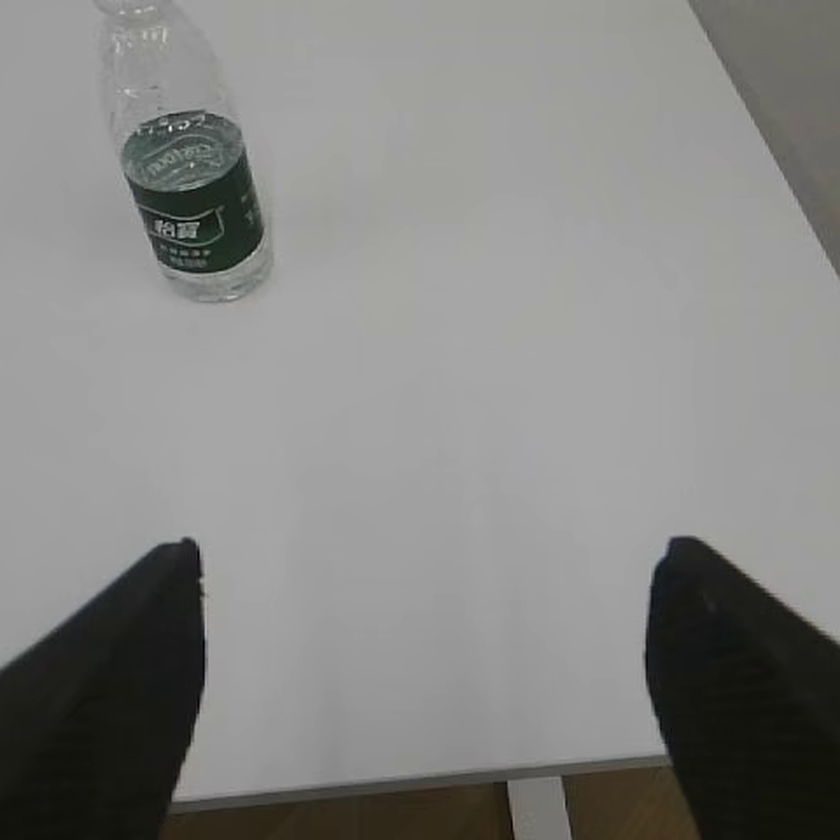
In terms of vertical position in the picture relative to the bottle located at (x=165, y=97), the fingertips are further down.
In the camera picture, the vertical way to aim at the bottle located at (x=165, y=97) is up.
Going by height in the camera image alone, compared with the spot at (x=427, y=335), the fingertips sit lower.
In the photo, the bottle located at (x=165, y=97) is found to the left of the gripper.
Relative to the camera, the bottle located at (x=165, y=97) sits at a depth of 37.6 cm.
